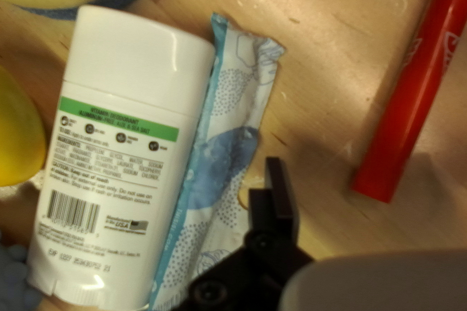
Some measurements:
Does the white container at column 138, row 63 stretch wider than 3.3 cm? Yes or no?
yes
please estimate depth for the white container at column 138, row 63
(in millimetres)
The white container at column 138, row 63 sits about 132 mm away.
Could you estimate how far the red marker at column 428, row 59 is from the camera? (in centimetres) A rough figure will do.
15 cm.
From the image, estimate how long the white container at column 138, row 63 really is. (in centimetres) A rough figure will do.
Maybe 11 cm.
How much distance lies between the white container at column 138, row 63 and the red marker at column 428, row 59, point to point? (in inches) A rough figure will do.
About 5 in apart.
